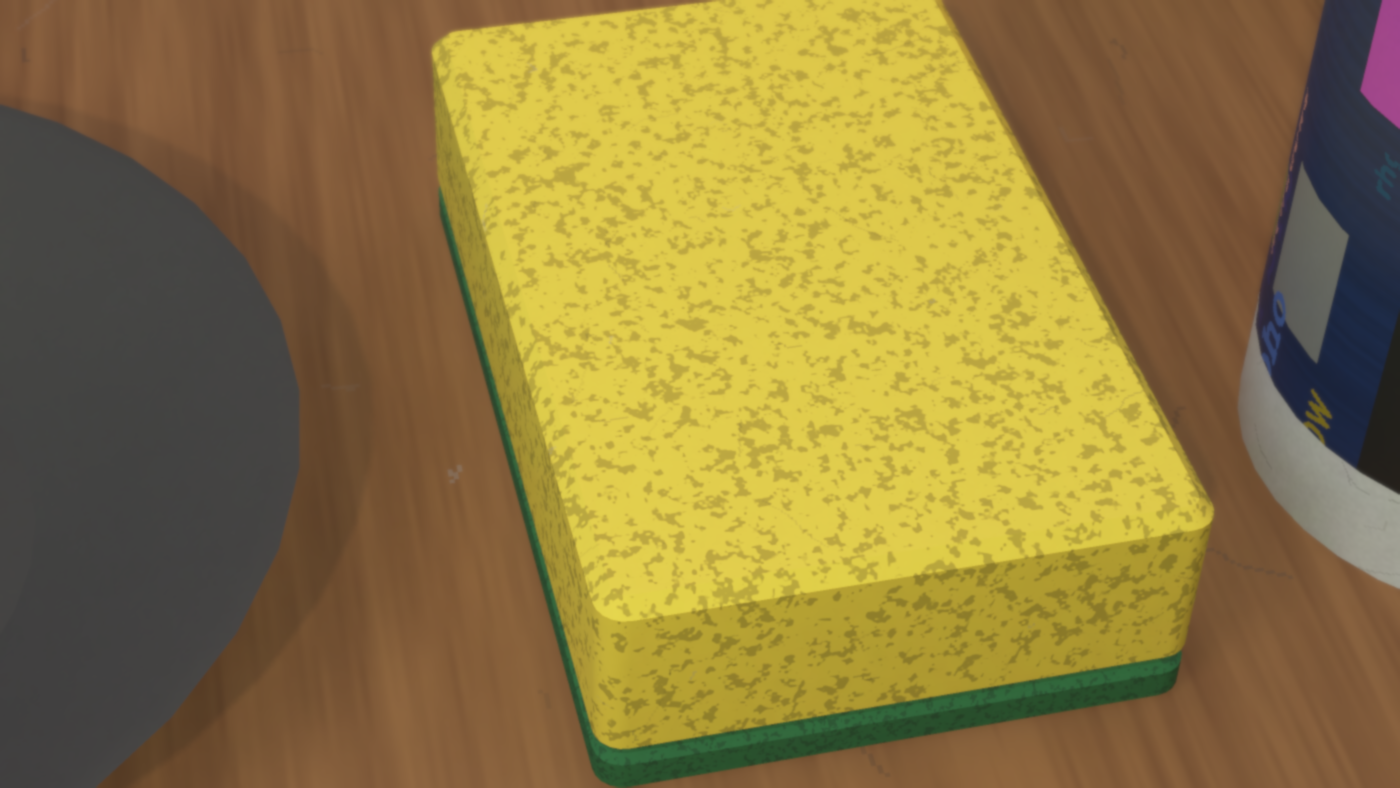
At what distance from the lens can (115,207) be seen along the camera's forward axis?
36.1 centimetres

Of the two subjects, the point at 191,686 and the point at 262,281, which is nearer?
the point at 191,686

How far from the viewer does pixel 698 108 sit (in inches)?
14.15

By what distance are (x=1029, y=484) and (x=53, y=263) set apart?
0.137m

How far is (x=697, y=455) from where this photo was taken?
1.019 ft

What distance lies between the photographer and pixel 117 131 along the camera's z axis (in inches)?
15.89

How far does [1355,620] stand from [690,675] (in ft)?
0.297

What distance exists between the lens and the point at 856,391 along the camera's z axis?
1.048ft

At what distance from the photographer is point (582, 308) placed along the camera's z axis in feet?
1.079

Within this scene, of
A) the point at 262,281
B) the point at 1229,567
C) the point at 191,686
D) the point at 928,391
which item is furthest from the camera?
the point at 262,281

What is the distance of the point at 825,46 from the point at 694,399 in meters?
0.074

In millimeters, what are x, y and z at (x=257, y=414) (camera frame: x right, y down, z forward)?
(-54, 3, 331)

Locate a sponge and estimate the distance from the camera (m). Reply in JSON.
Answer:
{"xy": [802, 385], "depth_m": 0.320}

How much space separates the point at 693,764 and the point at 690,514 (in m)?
0.031

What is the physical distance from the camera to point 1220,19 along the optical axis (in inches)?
17.07

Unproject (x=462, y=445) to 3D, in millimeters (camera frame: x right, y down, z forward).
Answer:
(-31, 7, 356)

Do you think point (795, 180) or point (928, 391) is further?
point (795, 180)

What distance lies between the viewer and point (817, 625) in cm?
30.2
